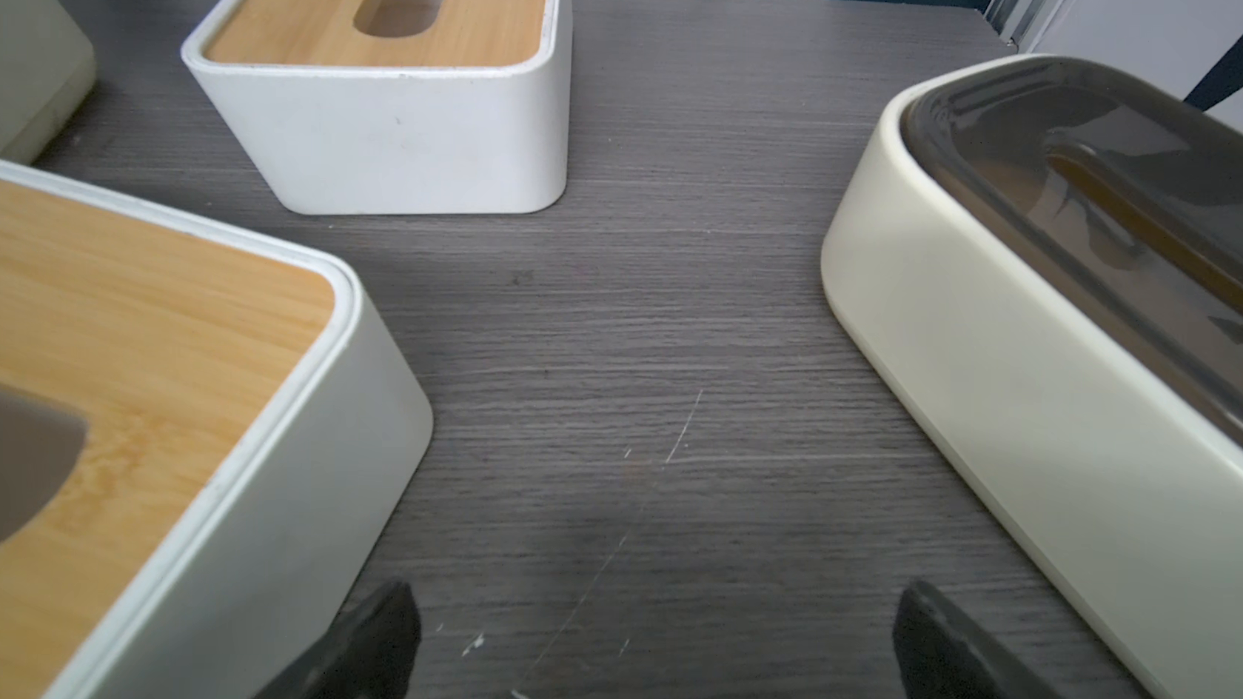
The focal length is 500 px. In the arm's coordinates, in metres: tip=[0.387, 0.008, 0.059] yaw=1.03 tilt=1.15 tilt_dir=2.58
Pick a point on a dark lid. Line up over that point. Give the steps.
Dark lid: at (1235, 268)
Going straight down, the gripper lands at: (659, 646)
Error right in the picture ≈ 0.148 m
Error up in the picture ≈ 0.072 m
Picture right, in the arm's axes = (cos(yaw), sin(yaw)) = (cos(1.03), sin(1.03)) = (0.515, 0.857)
Picture up, in the arm's axes = (-sin(yaw), cos(yaw)) = (-0.857, 0.515)
Move = error right * picture right + error up * picture up = 0.148 * (0.515, 0.857) + 0.072 * (-0.857, 0.515) = (0.015, 0.164) m
Target = tip + move = (0.387, 0.008) + (0.015, 0.164) = (0.402, 0.172) m
Distance to move = sqrt(0.015^2 + 0.164^2) = 0.165 m
Lined up before moving (within 0.02 m)? 0.165 >= 0.02, so no
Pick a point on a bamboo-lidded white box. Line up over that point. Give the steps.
Bamboo-lidded white box: at (376, 58)
Going straight down, the gripper lands at: (659, 646)
Error right in the picture ≈ -0.102 m
Error up in the picture ≈ 0.152 m
Picture right, in the arm's axes = (cos(yaw), sin(yaw)) = (cos(1.03), sin(1.03)) = (0.515, 0.857)
Picture up, in the arm's axes = (-sin(yaw), cos(yaw)) = (-0.857, 0.515)
Move = error right * picture right + error up * picture up = -0.102 * (0.515, 0.857) + 0.152 * (-0.857, 0.515) = (-0.183, -0.009) m
Target = tip + move = (0.387, 0.008) + (-0.183, -0.009) = (0.204, -0.001) m
Distance to move = sqrt((-0.183)^2 + (-0.009)^2) = 0.183 m
Lined up before moving (within 0.02 m)? 0.183 >= 0.02, so no
